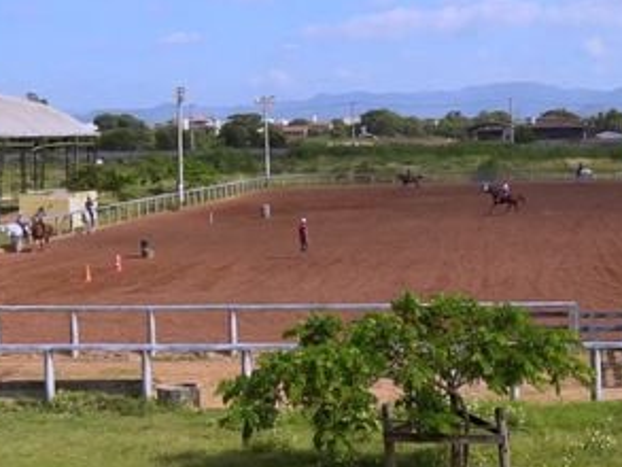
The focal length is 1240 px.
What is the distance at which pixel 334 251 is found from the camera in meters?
41.8

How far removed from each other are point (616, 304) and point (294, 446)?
16513 mm

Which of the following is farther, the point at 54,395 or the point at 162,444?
the point at 54,395

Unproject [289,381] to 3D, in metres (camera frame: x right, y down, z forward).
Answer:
(-0.15, 1.10, 9.38)

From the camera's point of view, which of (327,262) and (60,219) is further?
(60,219)

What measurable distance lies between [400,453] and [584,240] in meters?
33.6

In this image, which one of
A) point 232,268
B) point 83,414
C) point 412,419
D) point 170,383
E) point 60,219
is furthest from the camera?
point 60,219

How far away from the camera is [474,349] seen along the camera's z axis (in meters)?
9.39

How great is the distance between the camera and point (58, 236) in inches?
1994

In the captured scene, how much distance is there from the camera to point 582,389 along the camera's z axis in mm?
15115

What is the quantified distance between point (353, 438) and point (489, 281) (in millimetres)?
21658

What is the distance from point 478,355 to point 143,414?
19.0 feet

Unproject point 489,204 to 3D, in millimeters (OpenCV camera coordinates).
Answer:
(9667, -1544, 67027)

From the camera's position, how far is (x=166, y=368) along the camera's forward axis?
62.4ft

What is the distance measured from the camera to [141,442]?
40.0 ft

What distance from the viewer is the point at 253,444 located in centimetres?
1167

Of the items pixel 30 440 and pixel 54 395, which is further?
pixel 54 395

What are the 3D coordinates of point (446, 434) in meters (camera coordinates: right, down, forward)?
(1.04, 1.54, 9.57)

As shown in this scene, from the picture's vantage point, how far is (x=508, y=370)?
940 centimetres

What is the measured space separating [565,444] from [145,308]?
9.79 metres

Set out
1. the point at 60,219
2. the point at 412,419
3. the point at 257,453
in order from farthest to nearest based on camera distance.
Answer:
1. the point at 60,219
2. the point at 257,453
3. the point at 412,419

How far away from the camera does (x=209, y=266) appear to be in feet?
125

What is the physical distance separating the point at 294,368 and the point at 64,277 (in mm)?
27542
